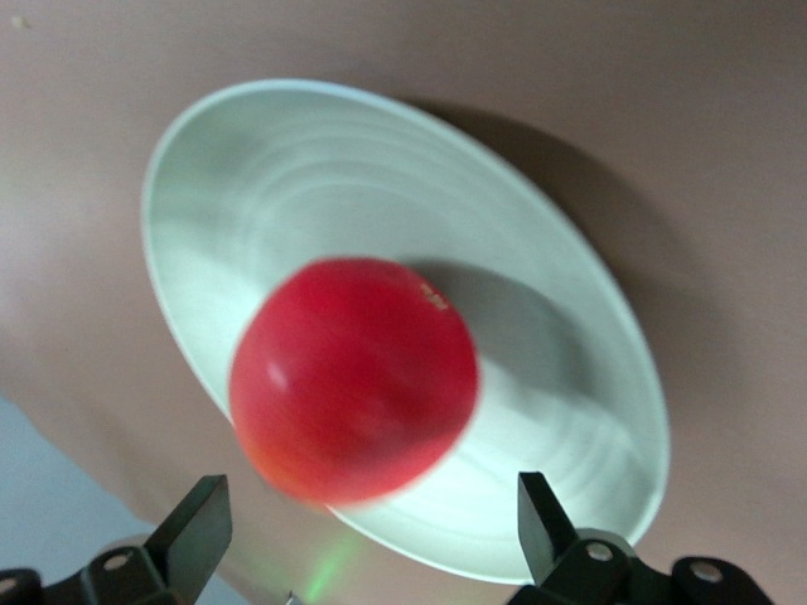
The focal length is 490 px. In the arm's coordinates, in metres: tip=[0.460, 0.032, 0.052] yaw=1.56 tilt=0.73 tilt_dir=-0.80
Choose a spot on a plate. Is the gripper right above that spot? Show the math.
Plate: pixel (279, 175)
Spot straight below the gripper: (374, 482)
Error right in the picture: about -0.070 m
Error up in the picture: about 0.078 m
Picture right, in the arm's axes = (cos(yaw), sin(yaw)) = (cos(1.56), sin(1.56)) = (0.011, 1.000)
Picture up, in the arm's axes = (-sin(yaw), cos(yaw)) = (-1.000, 0.011)
Move = error right * picture right + error up * picture up = -0.070 * (0.011, 1.000) + 0.078 * (-1.000, 0.011) = (-0.079, -0.069) m
Goal = tip + move = (0.460, 0.032) + (-0.079, -0.069) = (0.381, -0.037) m
Length of the move = sqrt((-0.079)^2 + (-0.069)^2) = 0.105 m
Lined up (within 0.02 m)? 0.105 >= 0.02, so no
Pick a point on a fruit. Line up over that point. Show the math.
Fruit: pixel (354, 377)
Spot straight below the gripper: (374, 482)
Error right in the picture: about 0.000 m
Error up in the picture: about 0.052 m
Picture right, in the arm's axes = (cos(yaw), sin(yaw)) = (cos(1.56), sin(1.56)) = (0.011, 1.000)
Picture up, in the arm's axes = (-sin(yaw), cos(yaw)) = (-1.000, 0.011)
Move = error right * picture right + error up * picture up = 0.000 * (0.011, 1.000) + 0.052 * (-1.000, 0.011) = (-0.052, 0.001) m
Goal = tip + move = (0.460, 0.032) + (-0.052, 0.001) = (0.408, 0.033) m
Length of the move = sqrt((-0.052)^2 + 0.001^2) = 0.052 m
Lined up already (within 0.02 m)? 0.052 >= 0.02, so no
